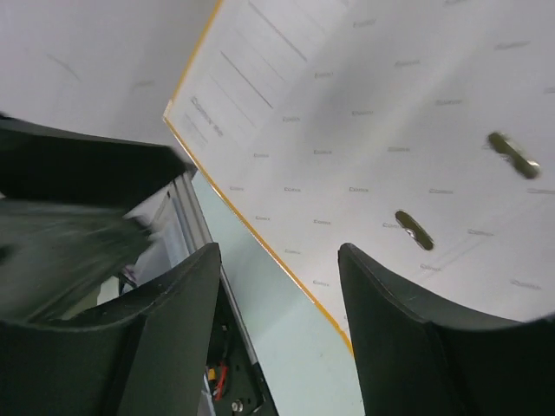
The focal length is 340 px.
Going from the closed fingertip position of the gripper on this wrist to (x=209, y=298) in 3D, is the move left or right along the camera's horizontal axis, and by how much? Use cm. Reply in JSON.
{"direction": "left", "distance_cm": 2.5}

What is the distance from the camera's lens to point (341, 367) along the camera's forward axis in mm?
301

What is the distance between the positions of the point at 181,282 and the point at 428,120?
23.4cm

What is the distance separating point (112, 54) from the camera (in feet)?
1.396

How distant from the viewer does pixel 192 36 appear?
17.68 inches

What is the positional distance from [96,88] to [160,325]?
472mm

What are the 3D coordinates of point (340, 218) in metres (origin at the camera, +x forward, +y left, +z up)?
(0.314, -0.054, -0.008)

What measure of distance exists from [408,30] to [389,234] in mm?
168

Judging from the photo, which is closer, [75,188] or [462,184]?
[75,188]

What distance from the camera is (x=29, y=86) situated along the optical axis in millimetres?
414

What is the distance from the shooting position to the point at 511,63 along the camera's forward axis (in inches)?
8.64

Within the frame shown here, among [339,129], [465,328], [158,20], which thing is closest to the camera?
[465,328]

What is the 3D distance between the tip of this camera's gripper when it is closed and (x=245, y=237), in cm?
28.5

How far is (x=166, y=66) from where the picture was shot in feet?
1.524

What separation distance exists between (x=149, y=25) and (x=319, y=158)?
282mm

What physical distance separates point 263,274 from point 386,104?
227 mm

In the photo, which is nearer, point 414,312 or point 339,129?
point 414,312

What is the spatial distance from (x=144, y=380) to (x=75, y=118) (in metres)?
0.504

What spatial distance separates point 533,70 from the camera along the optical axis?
0.210 m

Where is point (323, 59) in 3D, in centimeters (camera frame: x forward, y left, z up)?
(32.7, -4.1, 14.7)

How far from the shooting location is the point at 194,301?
0.105 metres

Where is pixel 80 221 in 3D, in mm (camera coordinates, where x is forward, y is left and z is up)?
(145, 87, -5)

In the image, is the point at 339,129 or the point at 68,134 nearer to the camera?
the point at 68,134

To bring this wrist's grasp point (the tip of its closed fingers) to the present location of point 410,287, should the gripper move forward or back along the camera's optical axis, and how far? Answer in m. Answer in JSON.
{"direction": "back", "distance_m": 0.057}

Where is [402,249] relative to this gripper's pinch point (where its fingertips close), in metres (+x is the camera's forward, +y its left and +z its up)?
(0.118, -0.097, -0.014)

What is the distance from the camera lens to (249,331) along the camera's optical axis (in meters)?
0.408

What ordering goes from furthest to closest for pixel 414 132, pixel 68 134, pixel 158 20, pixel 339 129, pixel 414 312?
1. pixel 158 20
2. pixel 339 129
3. pixel 414 132
4. pixel 68 134
5. pixel 414 312
